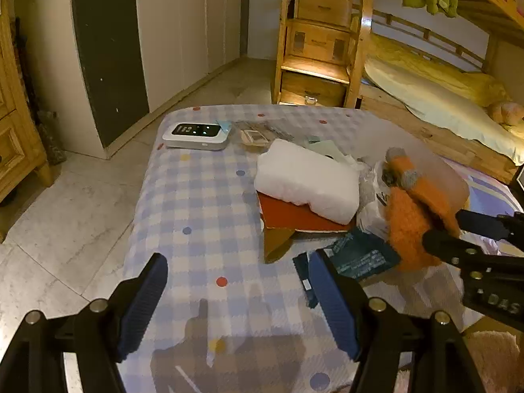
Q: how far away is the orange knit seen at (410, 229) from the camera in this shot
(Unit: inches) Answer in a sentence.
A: The orange knit seen at (410, 229) lies at roughly 6.3 inches from the camera.
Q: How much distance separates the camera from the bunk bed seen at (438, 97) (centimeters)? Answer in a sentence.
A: Along the camera's viewing axis, the bunk bed seen at (438, 97) is 99.1 centimeters out.
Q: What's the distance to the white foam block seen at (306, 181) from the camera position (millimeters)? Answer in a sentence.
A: The estimated depth of the white foam block seen at (306, 181) from the camera is 219 millimeters.
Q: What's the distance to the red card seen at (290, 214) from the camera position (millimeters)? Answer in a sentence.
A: The depth of the red card seen at (290, 214) is 227 millimeters.
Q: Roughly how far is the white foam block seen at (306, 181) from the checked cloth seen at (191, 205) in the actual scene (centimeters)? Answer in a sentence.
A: The direct distance between the white foam block seen at (306, 181) and the checked cloth seen at (191, 205) works out to 12.5 centimeters.
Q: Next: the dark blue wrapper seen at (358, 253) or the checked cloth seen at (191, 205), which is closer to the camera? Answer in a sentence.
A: Of the dark blue wrapper seen at (358, 253) and the checked cloth seen at (191, 205), nearest the camera position is the dark blue wrapper.
